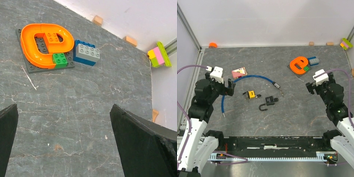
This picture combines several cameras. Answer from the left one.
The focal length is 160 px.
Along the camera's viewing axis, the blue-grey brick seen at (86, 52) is 0.421 metres out.
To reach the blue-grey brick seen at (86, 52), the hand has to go right.
